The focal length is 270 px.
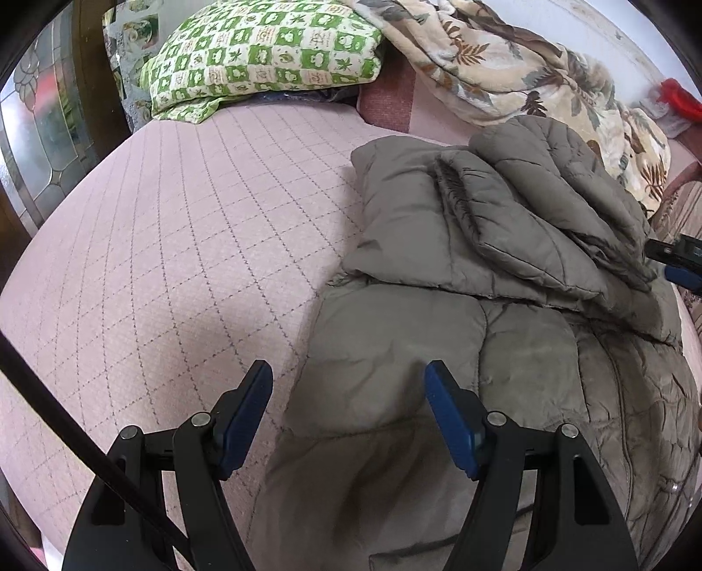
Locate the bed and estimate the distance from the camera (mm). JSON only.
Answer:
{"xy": [176, 242], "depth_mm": 207}

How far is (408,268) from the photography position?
15.7cm

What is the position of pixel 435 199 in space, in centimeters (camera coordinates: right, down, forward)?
(6.3, -7.0, 18.5)

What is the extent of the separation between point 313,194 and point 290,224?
0.171ft

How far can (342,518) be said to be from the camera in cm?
8.3

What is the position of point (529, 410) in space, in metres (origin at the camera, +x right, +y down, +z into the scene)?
(0.102, 0.066, 0.119)

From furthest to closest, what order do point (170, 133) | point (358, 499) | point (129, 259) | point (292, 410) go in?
1. point (170, 133)
2. point (129, 259)
3. point (292, 410)
4. point (358, 499)

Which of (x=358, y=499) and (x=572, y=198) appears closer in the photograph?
(x=358, y=499)

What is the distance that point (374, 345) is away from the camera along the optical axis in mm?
138

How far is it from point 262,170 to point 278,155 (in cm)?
4.2

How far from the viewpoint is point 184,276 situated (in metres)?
0.187

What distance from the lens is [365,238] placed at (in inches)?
6.69

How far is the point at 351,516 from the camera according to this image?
0.277 feet

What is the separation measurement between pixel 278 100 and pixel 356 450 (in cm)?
56.7

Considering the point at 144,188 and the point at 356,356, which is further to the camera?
the point at 144,188

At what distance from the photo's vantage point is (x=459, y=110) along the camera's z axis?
1.200ft

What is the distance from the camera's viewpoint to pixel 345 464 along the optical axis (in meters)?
0.099
